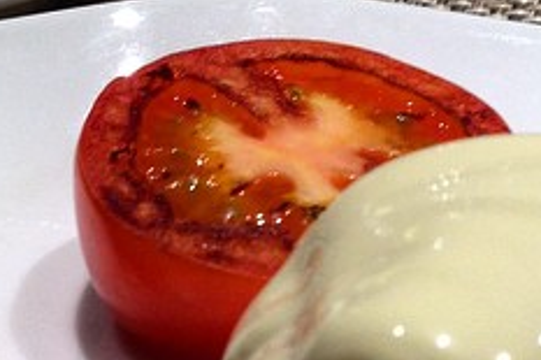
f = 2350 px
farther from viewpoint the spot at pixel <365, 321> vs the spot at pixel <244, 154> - the spot at pixel <244, 154>
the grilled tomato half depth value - 36.8 cm
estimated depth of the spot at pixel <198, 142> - 37.4 cm
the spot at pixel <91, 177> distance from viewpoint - 36.3 cm
